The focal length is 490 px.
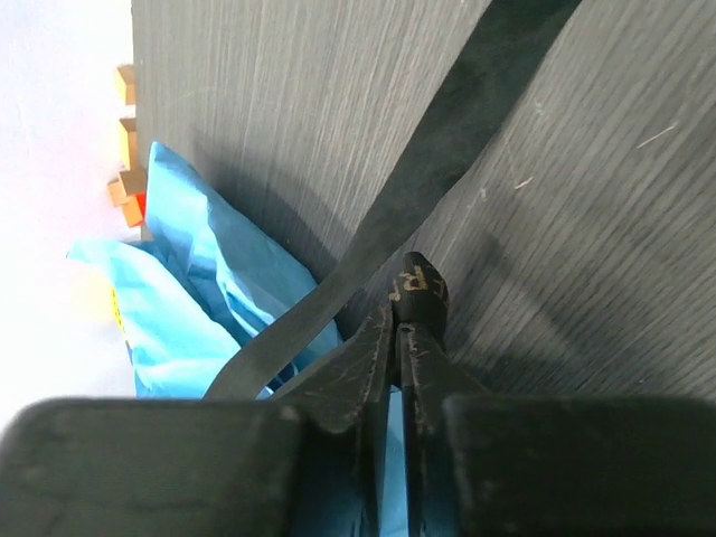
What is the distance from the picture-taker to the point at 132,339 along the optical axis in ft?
0.935

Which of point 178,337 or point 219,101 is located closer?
point 178,337

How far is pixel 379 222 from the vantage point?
0.738 ft

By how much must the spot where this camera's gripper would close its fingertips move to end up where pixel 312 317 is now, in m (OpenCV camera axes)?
(-0.031, 0.005, 0.074)

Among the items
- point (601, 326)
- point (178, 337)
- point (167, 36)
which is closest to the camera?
point (601, 326)

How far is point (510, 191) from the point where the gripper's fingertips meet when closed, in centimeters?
6.9

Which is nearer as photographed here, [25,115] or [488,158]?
[488,158]

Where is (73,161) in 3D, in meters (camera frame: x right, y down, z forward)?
(-0.291, -0.110, 0.524)

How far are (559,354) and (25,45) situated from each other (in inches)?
19.05

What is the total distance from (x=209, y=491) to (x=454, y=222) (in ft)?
0.577

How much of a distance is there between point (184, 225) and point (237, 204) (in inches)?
3.09

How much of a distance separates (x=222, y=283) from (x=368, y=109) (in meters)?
0.106

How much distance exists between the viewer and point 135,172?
0.523 m

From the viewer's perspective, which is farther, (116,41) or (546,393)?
(116,41)

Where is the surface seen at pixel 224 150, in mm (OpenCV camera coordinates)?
(-95, -85, 359)

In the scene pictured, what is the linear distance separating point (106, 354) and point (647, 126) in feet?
2.663

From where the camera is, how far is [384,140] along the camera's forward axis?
8.72 inches

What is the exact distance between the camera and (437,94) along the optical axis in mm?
188

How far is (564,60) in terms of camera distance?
0.146 meters

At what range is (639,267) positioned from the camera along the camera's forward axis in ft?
0.472

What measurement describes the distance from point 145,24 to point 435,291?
388 mm

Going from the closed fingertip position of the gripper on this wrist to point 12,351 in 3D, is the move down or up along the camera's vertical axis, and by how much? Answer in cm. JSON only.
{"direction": "down", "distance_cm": 9.1}

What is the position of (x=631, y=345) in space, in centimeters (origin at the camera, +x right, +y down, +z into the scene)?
(9.1, 2.6, 15.3)

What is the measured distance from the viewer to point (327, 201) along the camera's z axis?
0.272 metres

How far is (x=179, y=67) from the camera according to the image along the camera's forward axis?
381mm

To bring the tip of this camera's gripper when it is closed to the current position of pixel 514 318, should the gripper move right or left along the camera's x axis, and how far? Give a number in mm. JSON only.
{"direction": "right", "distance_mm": 52}

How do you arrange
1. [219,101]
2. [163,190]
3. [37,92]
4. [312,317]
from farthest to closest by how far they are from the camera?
[37,92] > [219,101] > [163,190] > [312,317]
